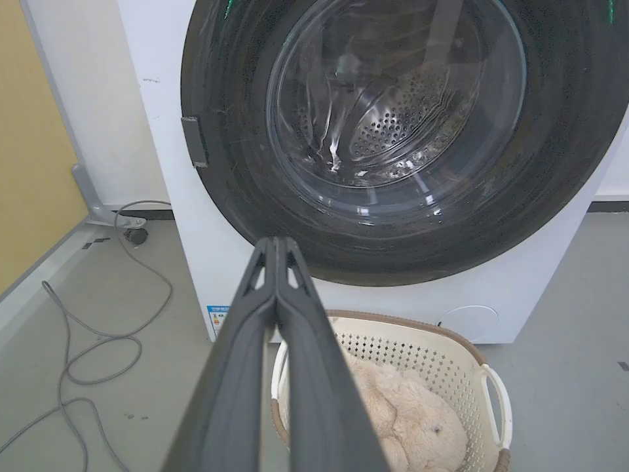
How far does the camera sit from point (120, 162)?
[A] 981 mm [B] 2077 mm
A

How far does point (578, 73) lie from the point of view of this shot?
[A] 190 mm [B] 344 mm
B

What's the camera depth reading for point (128, 157)?
[A] 3162 mm [B] 1753 mm [C] 972 mm [D] 539 mm
C

How far is point (485, 318) from me, looking through this camera?
[A] 614 mm [B] 256 mm [C] 950 mm [D] 396 mm
A

